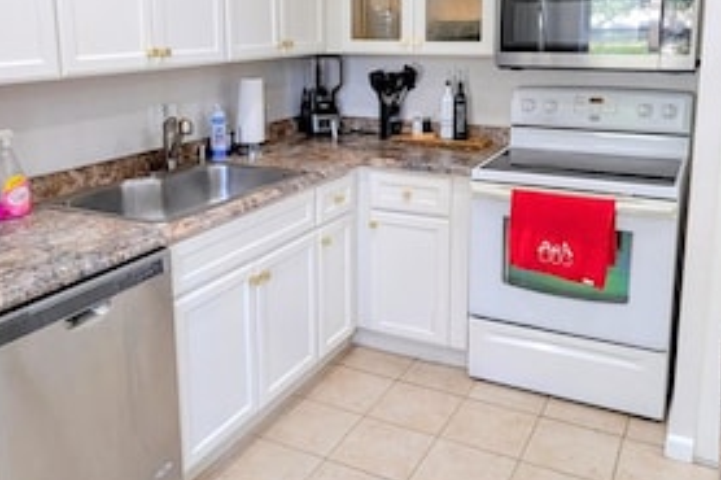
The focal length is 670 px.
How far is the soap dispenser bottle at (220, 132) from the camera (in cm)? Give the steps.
Endpoints: (218, 104), (216, 161)
Actual size ≈ 25.0 cm
Size in pixels = sqrt((218 - 216)^2 + (161 - 104)^2) = 57 px
Distance = focal length * actual size / size in pixels = 670 * 25.0 / 57 = 293.9 cm
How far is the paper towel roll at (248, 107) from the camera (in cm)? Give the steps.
Endpoints: (248, 77), (251, 147)
Actual size ≈ 32.5 cm
Size in pixels = sqrt((251 - 248)^2 + (147 - 77)^2) = 70 px
Distance = focal length * actual size / size in pixels = 670 * 32.5 / 70 = 311.1 cm
